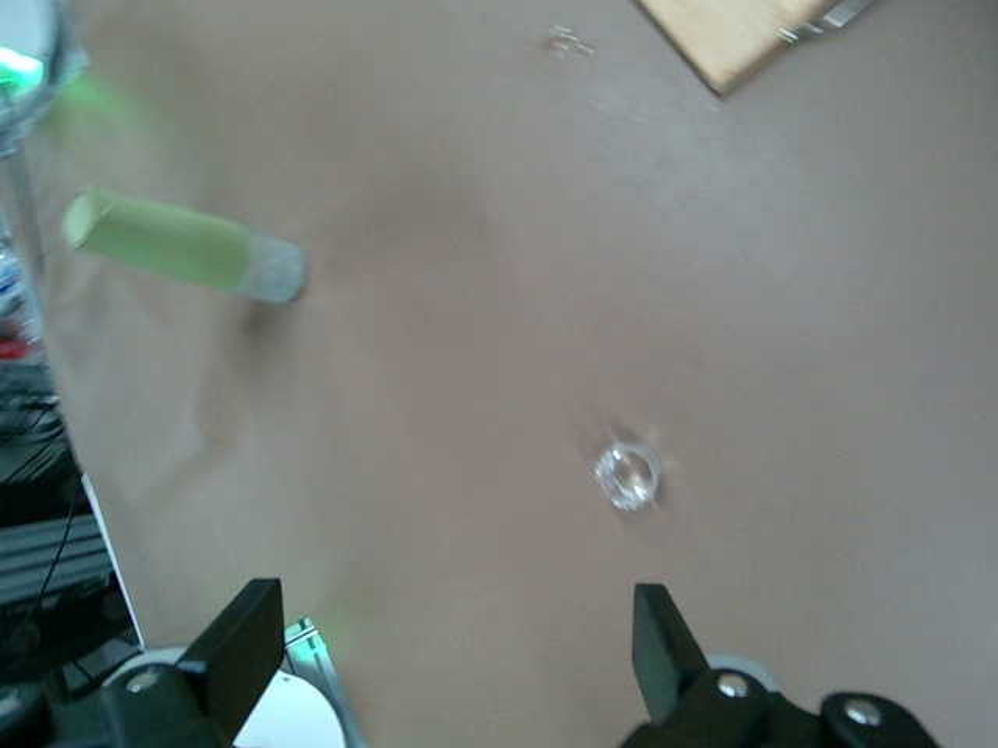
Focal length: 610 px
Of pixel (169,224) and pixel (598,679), pixel (169,224) is higher.
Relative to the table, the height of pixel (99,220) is 23 cm.
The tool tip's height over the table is 39 cm.
